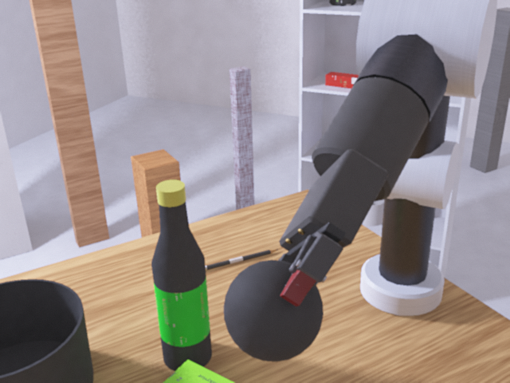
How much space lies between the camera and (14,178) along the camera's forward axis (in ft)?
7.70

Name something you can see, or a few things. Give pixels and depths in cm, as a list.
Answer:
- pencil (239,259): 88.3 cm

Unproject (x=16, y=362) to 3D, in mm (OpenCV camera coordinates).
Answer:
(-290, 208, 694)

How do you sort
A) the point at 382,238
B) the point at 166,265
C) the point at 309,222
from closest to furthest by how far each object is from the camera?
the point at 309,222 < the point at 166,265 < the point at 382,238

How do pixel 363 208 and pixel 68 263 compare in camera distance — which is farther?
pixel 68 263

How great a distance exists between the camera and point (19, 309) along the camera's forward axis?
705mm

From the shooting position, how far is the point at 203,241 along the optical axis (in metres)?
0.94

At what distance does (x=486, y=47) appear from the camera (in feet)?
1.49

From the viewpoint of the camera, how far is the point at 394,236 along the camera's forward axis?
2.421 ft

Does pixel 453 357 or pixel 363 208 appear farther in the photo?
pixel 453 357

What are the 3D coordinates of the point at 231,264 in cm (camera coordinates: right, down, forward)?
(-3.6, 11.2, 88.1)

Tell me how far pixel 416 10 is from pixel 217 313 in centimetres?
48.9

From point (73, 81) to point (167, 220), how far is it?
1.81 meters

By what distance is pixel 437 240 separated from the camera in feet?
6.56

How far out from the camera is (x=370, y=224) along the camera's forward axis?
2.10m

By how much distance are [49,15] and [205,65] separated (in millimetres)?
2138

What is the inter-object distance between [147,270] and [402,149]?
558 mm

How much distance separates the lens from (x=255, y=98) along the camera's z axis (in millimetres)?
4123
